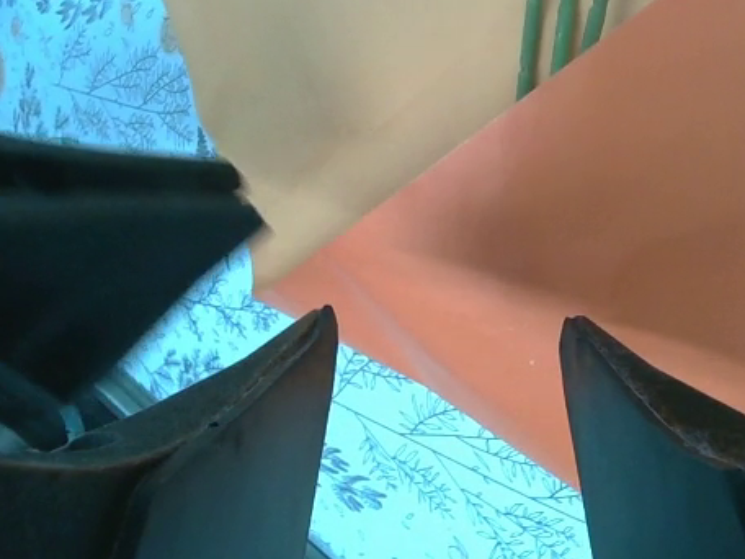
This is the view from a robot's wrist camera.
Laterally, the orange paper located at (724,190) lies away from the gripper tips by 0.075 m to the right.
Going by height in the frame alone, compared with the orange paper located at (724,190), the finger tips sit lower.
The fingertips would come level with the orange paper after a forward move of 0.043 m.
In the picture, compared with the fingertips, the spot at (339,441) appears lower.
